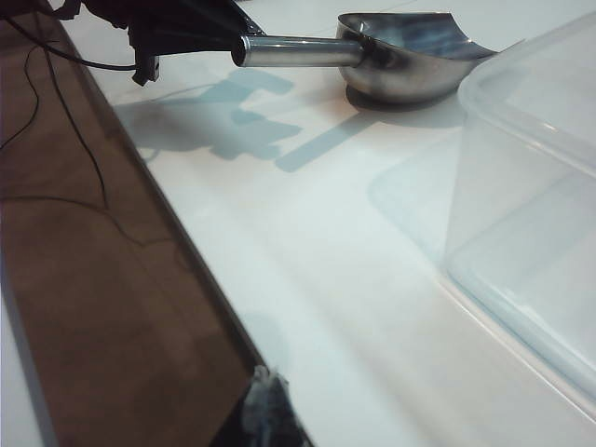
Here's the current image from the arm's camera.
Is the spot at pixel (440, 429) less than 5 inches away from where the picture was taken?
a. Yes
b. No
b. No

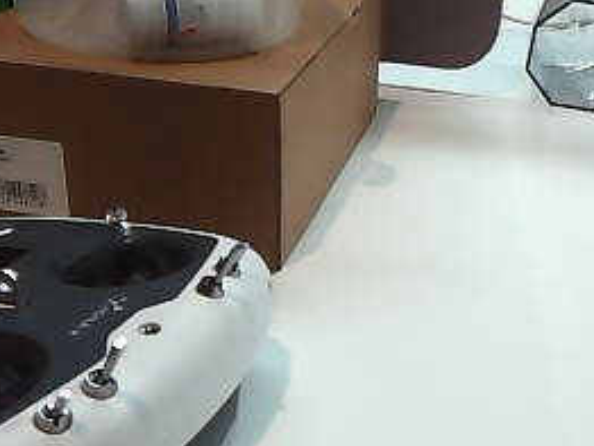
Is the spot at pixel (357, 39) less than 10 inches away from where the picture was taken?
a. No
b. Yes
a. No

